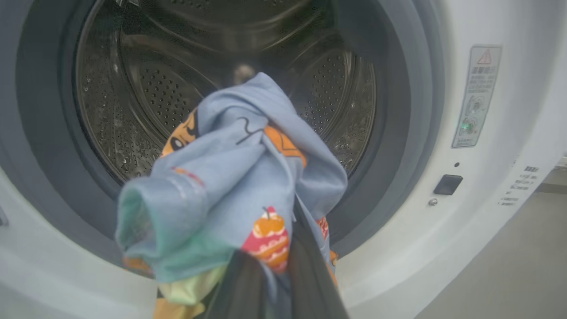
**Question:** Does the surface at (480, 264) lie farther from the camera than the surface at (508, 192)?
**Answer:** Yes.

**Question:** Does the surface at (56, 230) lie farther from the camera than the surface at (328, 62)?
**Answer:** No.

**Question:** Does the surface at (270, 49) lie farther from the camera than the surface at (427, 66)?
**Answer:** Yes.

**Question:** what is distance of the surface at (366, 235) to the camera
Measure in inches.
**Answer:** 8.7 inches.

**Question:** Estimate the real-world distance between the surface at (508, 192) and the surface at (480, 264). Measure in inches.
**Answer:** 4.4 inches.

